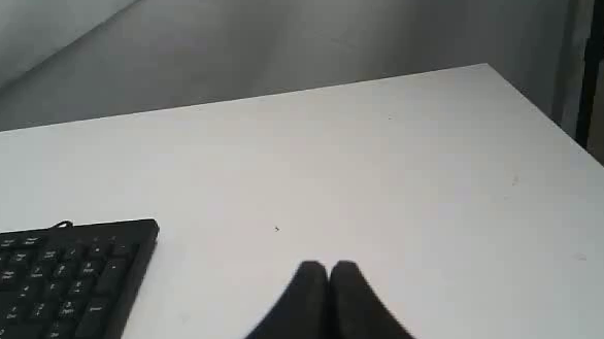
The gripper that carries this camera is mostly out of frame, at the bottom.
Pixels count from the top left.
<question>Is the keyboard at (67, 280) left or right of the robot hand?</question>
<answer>Pretty sure it's left.</answer>
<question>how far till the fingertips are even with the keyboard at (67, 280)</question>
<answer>I'd say 7.8 inches.</answer>
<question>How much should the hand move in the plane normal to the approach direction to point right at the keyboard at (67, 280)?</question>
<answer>The gripper should go 6.6 inches to the left and 4.2 inches down.</answer>
